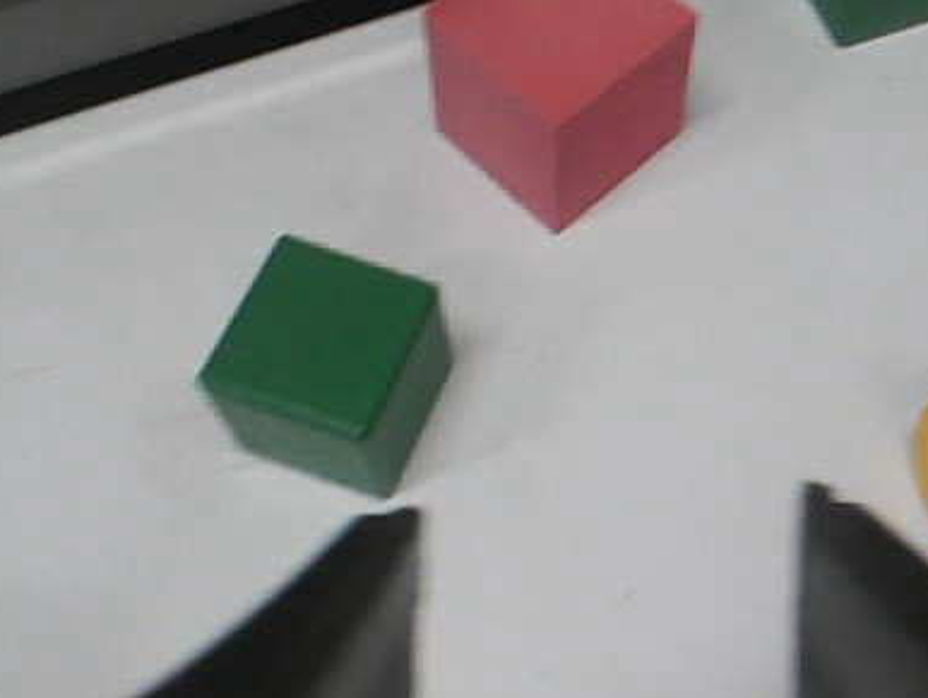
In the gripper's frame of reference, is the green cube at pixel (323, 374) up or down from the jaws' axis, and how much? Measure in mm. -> down by 50
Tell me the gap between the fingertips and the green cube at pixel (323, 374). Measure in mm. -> 203
